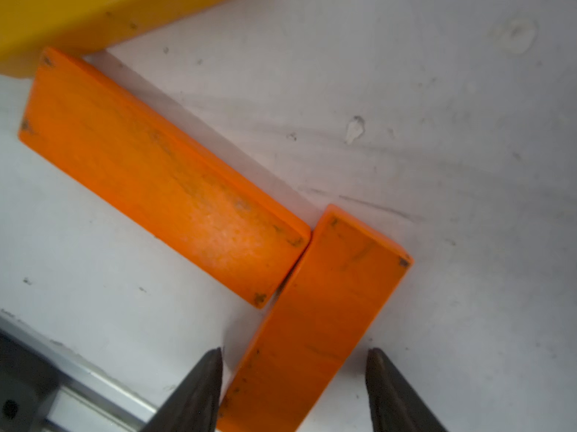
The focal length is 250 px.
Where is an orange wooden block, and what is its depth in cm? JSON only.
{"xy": [88, 126], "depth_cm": 7.2}
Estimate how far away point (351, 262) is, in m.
0.072
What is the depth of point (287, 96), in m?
0.075
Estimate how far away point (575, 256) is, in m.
0.078
